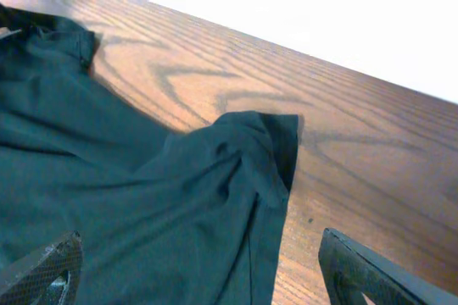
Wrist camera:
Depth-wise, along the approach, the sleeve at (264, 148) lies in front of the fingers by 15 cm.
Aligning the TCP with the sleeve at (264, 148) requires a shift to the right.
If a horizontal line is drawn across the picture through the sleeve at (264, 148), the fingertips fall below it.
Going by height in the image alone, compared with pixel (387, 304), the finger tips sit higher.
